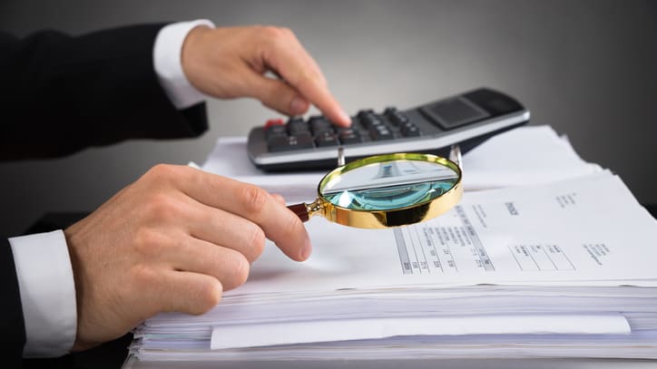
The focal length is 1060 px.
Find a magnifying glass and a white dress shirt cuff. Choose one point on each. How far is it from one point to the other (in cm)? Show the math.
Magnifying glass: at (386, 191), depth ~ 57.9 cm
White dress shirt cuff: at (45, 293), depth ~ 55.7 cm
Gap in the image plane ~ 18.7 cm
Depth gap = 57.9 - 55.7 = 2.2 cm
Distance = sqrt(gap in the image plane**2 + depth gap**2) = sqrt(18.7**2 + 2.2**2) = 18.8 cm
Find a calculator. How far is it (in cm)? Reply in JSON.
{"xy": [386, 131], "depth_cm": 76.9}
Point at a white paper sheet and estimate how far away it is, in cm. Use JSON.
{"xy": [410, 328], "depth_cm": 53.0}
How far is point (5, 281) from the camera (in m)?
0.561
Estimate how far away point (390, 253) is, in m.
0.582
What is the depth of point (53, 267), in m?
0.560
